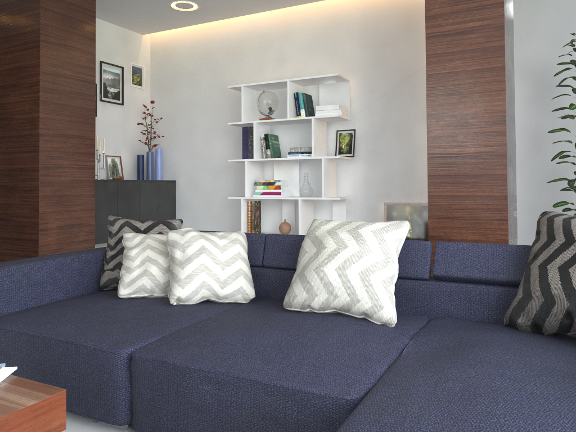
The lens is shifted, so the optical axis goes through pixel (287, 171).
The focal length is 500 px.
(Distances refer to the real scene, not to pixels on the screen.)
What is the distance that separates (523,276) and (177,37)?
462cm

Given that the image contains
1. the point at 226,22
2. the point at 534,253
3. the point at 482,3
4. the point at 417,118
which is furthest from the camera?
the point at 226,22

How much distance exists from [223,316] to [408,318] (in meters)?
0.77

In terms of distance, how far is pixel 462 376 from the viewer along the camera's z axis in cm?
134

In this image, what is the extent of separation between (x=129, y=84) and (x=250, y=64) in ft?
4.53

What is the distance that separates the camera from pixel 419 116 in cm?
427

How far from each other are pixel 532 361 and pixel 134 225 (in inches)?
79.2

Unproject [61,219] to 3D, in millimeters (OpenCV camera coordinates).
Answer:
(-1872, 391, 4099)

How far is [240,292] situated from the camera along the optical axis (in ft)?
7.55

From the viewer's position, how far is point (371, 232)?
2119 millimetres

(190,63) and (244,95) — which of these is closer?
(244,95)

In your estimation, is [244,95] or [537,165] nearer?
[537,165]

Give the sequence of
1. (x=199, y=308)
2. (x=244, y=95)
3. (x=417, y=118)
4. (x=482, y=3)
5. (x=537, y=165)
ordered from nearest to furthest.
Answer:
(x=199, y=308), (x=482, y=3), (x=537, y=165), (x=417, y=118), (x=244, y=95)

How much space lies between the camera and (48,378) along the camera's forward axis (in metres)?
1.85

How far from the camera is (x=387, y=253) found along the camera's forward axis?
6.71 feet

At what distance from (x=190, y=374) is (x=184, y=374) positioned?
0.08ft

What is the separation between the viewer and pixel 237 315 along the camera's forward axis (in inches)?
81.5

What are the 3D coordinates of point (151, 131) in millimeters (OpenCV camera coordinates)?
(-1501, -444, 5468)

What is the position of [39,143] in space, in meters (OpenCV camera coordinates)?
(-1.97, -0.23, 3.94)

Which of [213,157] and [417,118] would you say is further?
[213,157]

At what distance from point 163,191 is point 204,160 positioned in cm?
54

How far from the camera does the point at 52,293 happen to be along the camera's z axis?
2.39m

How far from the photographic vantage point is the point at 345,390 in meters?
1.36
